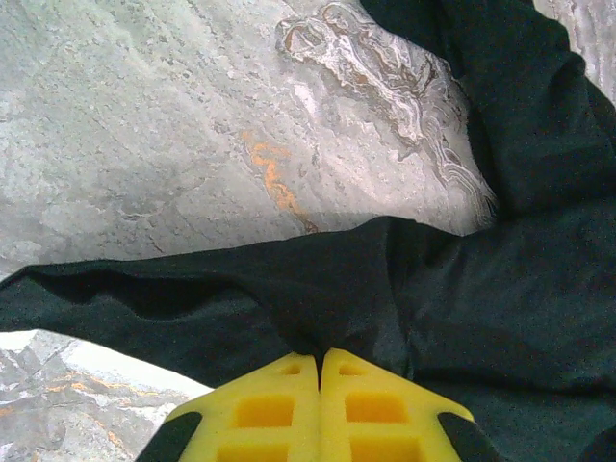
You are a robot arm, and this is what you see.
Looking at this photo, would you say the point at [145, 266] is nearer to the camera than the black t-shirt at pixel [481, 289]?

yes

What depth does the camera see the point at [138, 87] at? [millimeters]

Maybe 168 mm.

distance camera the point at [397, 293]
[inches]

8.9 in or so.

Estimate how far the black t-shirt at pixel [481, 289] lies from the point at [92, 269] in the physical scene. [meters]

Just about 0.212 m.

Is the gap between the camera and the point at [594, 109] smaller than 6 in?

no

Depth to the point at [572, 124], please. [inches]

That's 8.9 in.

